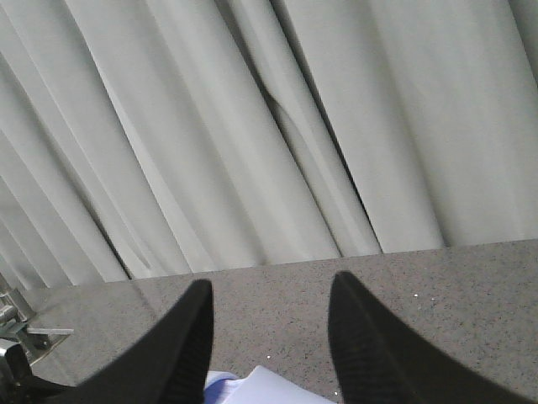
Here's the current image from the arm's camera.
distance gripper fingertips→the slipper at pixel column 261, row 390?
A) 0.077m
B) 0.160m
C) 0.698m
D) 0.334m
B)
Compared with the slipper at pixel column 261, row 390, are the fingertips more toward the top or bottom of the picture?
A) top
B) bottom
A)
